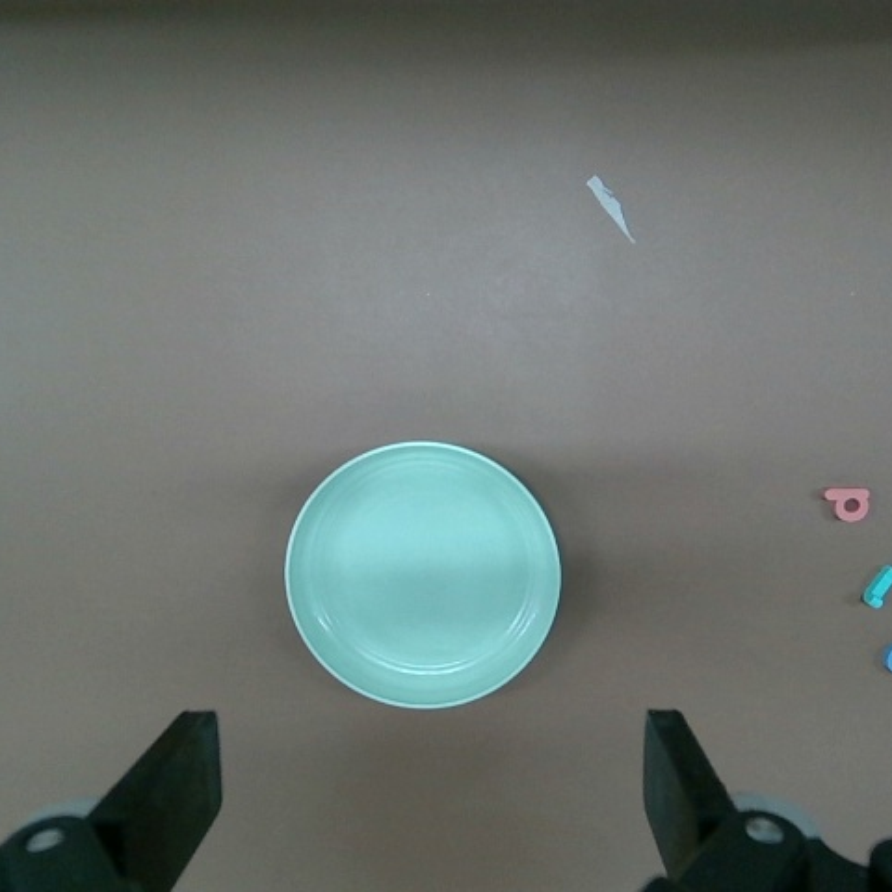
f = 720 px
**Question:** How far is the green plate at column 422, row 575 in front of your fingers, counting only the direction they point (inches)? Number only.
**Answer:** 14.7

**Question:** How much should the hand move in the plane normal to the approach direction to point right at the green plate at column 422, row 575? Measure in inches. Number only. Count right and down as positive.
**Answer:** [-1.3, 2.4]

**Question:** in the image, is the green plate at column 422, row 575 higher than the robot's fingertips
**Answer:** yes

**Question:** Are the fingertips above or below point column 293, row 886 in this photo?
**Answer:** above

